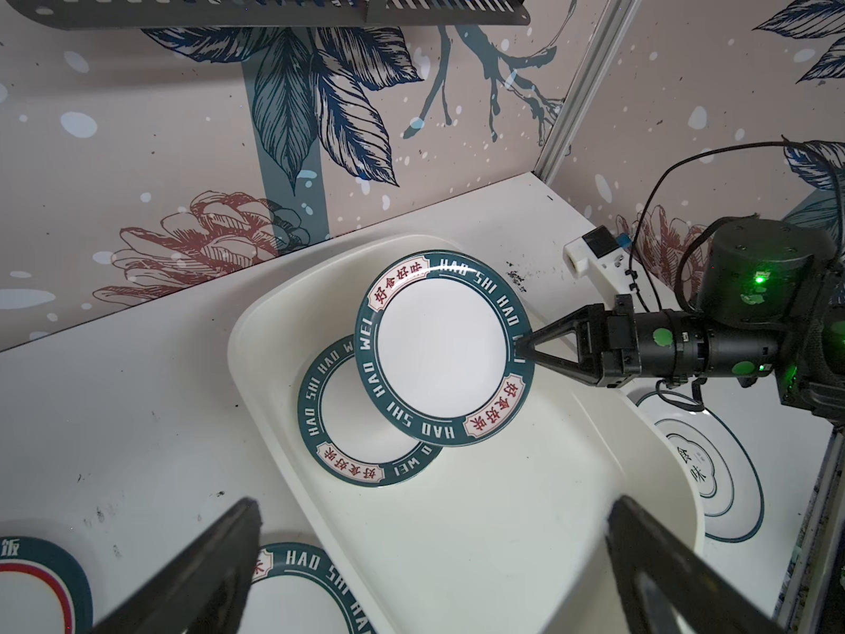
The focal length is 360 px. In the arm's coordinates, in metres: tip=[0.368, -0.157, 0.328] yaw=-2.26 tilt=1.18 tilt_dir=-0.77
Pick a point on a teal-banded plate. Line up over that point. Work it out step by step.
Teal-banded plate: pixel (39, 575)
Spot straight below the gripper: (371, 593)
Gap right in the image ≈ -0.263 m
Gap up in the image ≈ 0.016 m
Image right, in the arm's axes = (cos(yaw), sin(yaw)) = (cos(-2.26), sin(-2.26)) = (-0.636, -0.772)
Image up, in the arm's axes = (-sin(yaw), cos(yaw)) = (0.772, -0.636)
Move = gap right × image right + gap up × image up = -0.263 × (-0.636, -0.772) + 0.016 × (0.772, -0.636) = (0.180, 0.193) m
Goal = tip + move = (0.368, -0.157) + (0.180, 0.193) = (0.548, 0.036) m
Length of the move = √(0.180² + 0.193²) = 0.264 m
Already lined up (within 0.02 m)? 0.264 ≥ 0.02, so no
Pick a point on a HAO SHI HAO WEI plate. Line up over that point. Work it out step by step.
HAO SHI HAO WEI plate: pixel (447, 379)
Spot straight below the gripper: (371, 593)
Gap right in the image ≈ 0.055 m
Gap up in the image ≈ 0.152 m
Image right, in the arm's axes = (cos(yaw), sin(yaw)) = (cos(-2.26), sin(-2.26)) = (-0.636, -0.772)
Image up, in the arm's axes = (-sin(yaw), cos(yaw)) = (0.772, -0.636)
Move = gap right × image right + gap up × image up = 0.055 × (-0.636, -0.772) + 0.152 × (0.772, -0.636) = (0.082, -0.139) m
Goal = tip + move = (0.368, -0.157) + (0.082, -0.139) = (0.450, -0.296) m
Length of the move = √(0.082² + (-0.139)²) = 0.161 m
Already lined up (within 0.02 m)? 0.161 ≥ 0.02, so no
